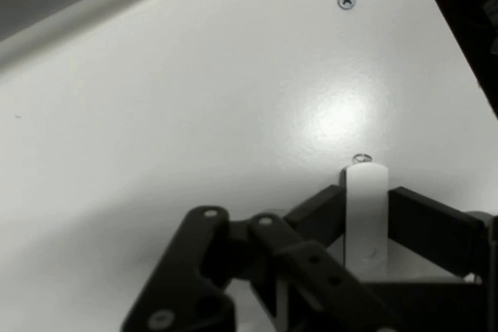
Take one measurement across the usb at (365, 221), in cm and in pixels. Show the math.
Actual span ≈ 1.9 cm
Opposite edges: (345, 221), (388, 221)
Apparent span = 388 − 345 = 43 px
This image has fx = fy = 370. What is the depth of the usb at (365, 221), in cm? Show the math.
Distance = focal length × actual span ÷ apparent span = 370 × 1.9 ÷ 43 = 16.3 cm
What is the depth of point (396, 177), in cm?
17.7
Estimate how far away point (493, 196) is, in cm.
17.6
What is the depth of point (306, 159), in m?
0.179
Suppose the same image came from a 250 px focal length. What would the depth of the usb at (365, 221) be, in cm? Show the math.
Distance = focal length × actual span ÷ apparent span = 250 × 1.9 ÷ 43 = 11.0 cm
